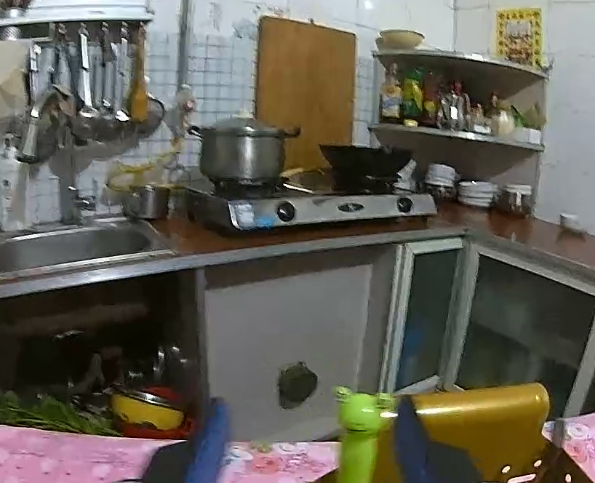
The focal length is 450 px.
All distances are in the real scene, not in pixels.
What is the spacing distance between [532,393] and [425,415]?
0.064 meters

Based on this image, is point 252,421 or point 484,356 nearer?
point 252,421

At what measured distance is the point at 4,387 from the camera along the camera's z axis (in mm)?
1019

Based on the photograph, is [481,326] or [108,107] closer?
[108,107]

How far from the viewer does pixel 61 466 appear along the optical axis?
0.311m

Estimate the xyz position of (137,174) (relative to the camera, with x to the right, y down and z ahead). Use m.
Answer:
(-0.493, -0.215, 1.329)

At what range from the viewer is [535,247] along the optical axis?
1.212m

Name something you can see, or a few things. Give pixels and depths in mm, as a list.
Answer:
- pot [241, 152]: 1177 mm
- green frog-handled utensil [357, 468]: 168 mm
- steel sink [55, 250]: 970 mm
- gas stove [310, 206]: 1156 mm
- kitchen counter [310, 243]: 1087 mm

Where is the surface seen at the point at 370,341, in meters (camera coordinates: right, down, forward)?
(0.232, 0.314, 1.385)

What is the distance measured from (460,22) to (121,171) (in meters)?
1.739

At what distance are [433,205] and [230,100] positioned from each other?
77.0 cm

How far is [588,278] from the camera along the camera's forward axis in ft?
3.447

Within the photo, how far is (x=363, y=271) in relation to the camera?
4.251 feet

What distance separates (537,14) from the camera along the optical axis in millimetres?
1600

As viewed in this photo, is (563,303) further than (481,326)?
No

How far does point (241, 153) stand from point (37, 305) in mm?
640

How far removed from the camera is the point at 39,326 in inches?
33.47

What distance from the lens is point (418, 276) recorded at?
134.6 cm
